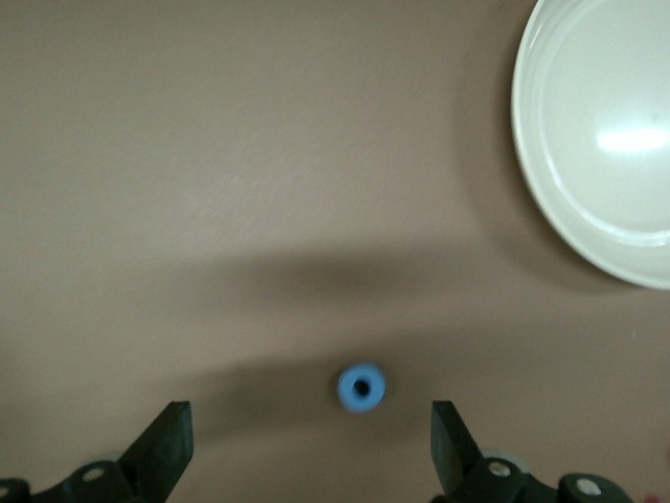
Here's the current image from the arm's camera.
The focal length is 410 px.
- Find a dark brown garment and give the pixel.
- This photo doesn't show any dark brown garment.
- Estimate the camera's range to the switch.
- I don't see any switch in this image.
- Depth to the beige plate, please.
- About 0.225 m.
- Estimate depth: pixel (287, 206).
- Its depth is about 0.221 m.
